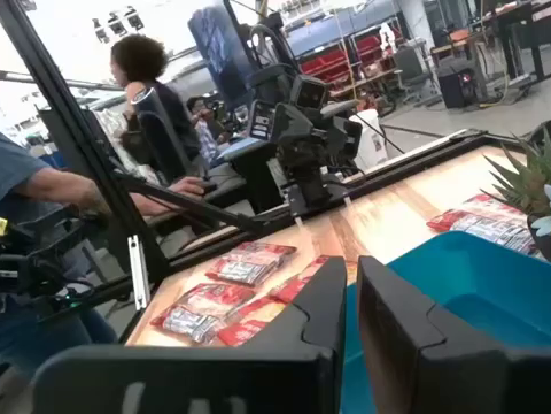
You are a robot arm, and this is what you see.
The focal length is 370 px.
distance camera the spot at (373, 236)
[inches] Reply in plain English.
The distance from the camera to the spot at (373, 236) is 24.0 inches.

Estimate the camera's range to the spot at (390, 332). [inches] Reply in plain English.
The spot at (390, 332) appears at a camera distance of 2.9 inches.

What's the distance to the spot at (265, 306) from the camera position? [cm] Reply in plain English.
The camera sees the spot at (265, 306) at a depth of 52.6 centimeters.

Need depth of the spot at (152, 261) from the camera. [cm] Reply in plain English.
The spot at (152, 261) is at a depth of 82.6 centimeters.

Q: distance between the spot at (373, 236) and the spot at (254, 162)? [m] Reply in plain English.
A string stretched from the spot at (373, 236) to the spot at (254, 162) would measure 0.611 meters.

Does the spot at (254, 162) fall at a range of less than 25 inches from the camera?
No

